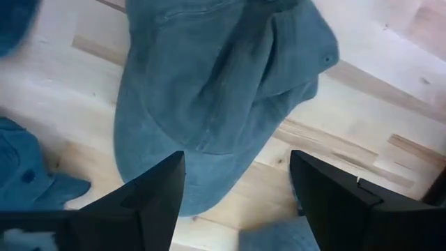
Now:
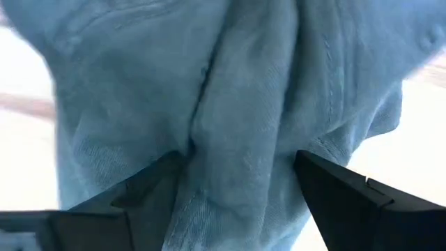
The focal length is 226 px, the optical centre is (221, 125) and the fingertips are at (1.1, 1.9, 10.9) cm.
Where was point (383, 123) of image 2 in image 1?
[309, 94]
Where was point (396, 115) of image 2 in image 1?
[315, 89]
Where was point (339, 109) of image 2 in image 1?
[283, 84]
